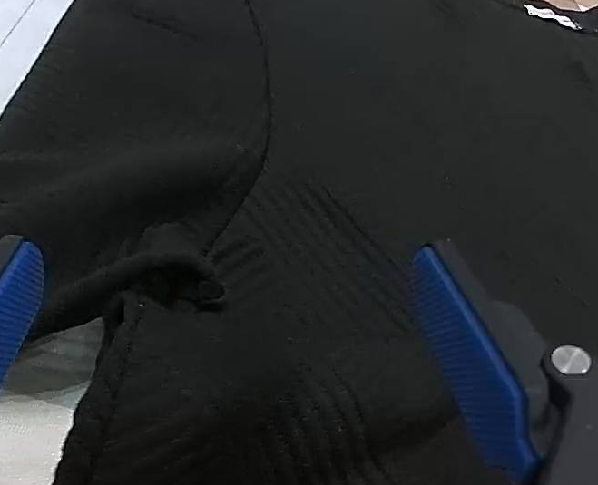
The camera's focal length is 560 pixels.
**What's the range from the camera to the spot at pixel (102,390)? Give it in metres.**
0.169 m

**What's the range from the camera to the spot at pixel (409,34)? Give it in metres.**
0.374 m

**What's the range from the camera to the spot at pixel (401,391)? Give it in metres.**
0.218 m

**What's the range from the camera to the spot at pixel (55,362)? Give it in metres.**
0.188 m

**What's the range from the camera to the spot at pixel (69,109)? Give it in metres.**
0.244 m

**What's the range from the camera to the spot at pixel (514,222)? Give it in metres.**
0.300 m

